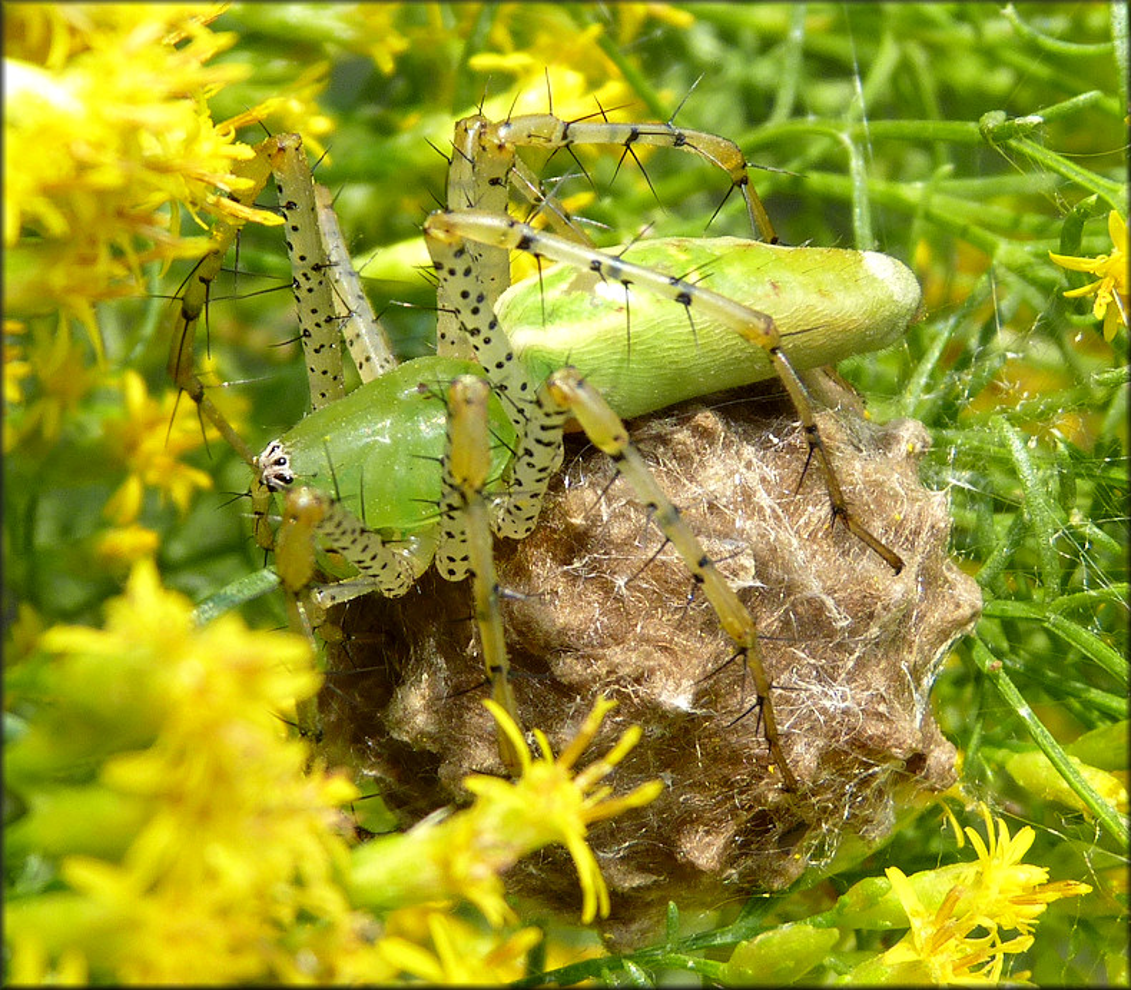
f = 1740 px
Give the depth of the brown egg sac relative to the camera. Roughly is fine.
5 cm.
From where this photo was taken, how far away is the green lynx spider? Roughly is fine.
5 cm.
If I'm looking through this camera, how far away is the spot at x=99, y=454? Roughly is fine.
6 cm.
